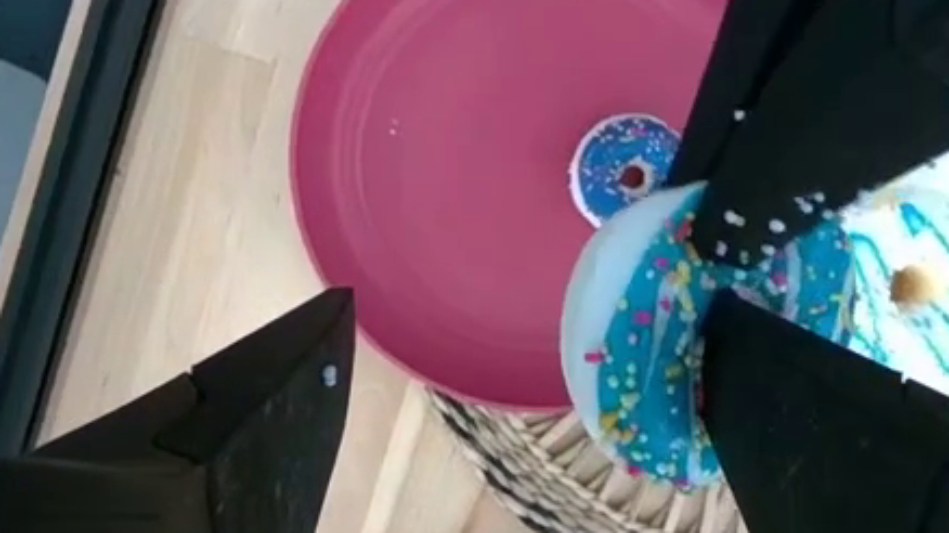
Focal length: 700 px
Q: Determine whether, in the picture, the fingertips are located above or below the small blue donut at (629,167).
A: In the picture, the fingertips are below the small blue donut at (629,167).
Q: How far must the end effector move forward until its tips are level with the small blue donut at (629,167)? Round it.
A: The small blue donut at (629,167): 0.17 m.
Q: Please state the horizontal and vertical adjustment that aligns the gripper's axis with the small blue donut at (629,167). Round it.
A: Shift 0.05 m to the right and 0.03 m down.
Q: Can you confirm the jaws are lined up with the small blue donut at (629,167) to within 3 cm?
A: no
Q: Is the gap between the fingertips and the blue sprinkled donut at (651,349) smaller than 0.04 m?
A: yes
